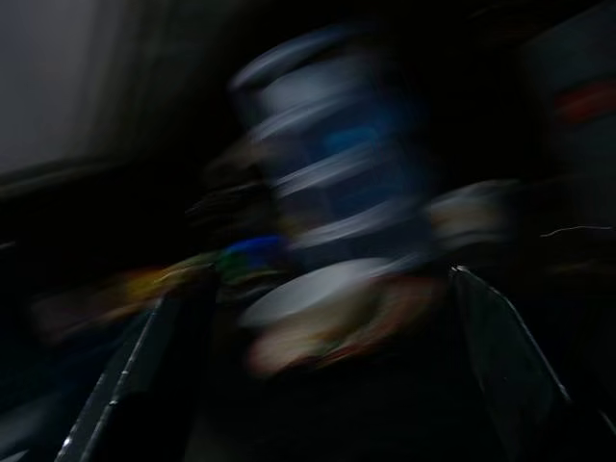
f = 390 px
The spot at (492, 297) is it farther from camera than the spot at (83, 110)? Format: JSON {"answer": false}
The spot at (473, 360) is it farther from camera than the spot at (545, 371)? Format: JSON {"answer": true}
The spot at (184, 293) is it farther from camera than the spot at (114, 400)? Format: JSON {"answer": true}
